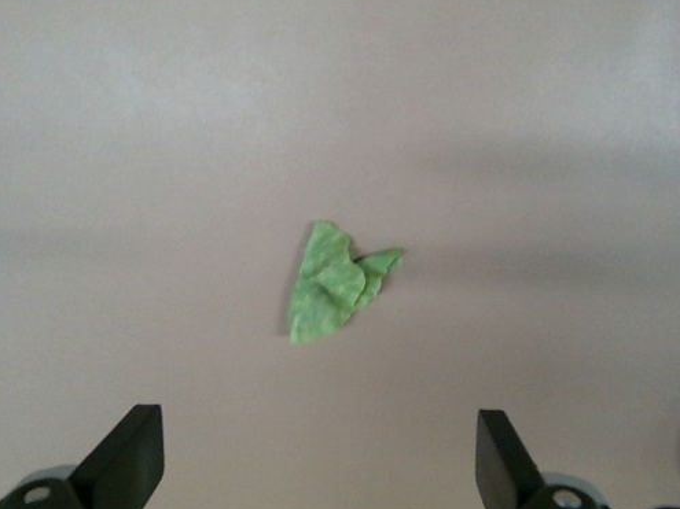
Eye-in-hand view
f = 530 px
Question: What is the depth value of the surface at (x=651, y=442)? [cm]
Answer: 53.3

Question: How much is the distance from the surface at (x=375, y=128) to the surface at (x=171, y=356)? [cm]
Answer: 29.7

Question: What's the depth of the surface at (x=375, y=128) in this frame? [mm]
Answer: 470

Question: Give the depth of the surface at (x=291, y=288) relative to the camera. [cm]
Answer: 51.0

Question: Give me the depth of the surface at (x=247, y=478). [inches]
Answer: 22.1

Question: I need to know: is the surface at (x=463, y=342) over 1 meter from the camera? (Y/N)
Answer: N

